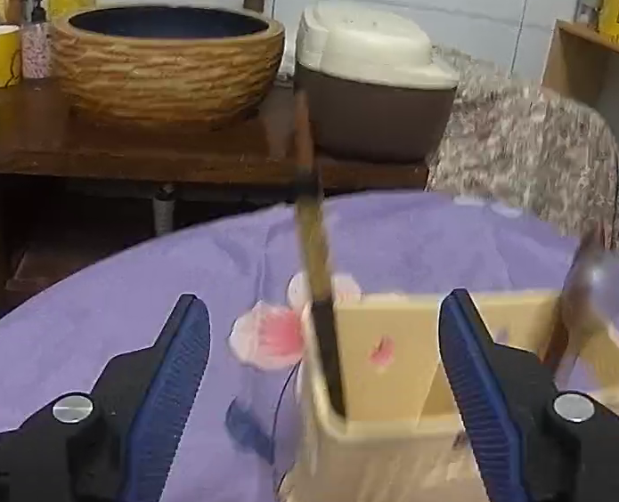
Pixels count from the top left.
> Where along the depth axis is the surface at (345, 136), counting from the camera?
0.737 m
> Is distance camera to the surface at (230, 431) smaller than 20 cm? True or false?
False
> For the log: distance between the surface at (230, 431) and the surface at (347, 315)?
0.159 m
